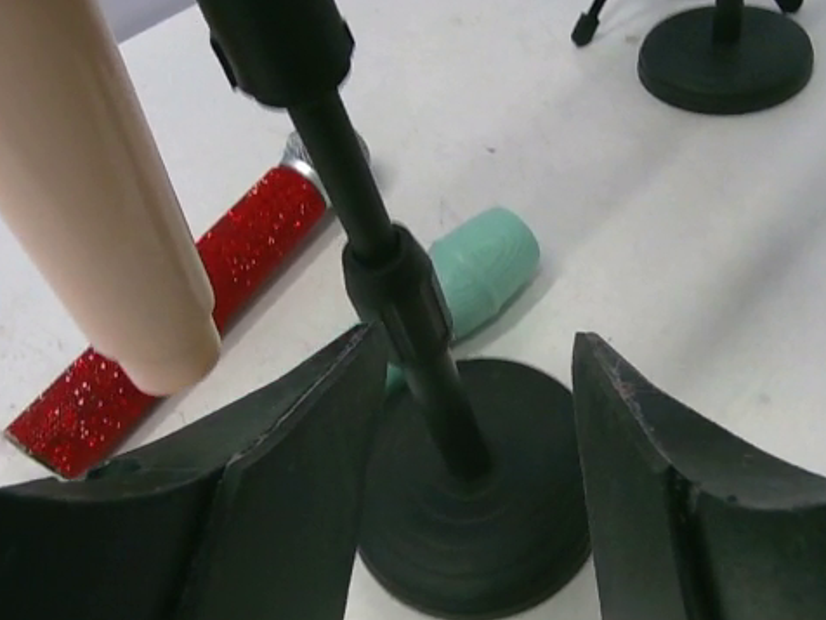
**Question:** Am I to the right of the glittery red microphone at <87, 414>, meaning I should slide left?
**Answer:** yes

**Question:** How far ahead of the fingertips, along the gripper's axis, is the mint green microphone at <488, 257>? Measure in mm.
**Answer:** around 124 millimetres

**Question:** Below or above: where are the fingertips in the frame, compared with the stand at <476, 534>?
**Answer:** above

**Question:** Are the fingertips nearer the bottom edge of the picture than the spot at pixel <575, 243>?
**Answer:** yes

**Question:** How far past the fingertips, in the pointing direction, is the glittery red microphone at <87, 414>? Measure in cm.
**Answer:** around 5.7 centimetres

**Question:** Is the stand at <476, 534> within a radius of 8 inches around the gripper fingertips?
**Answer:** yes

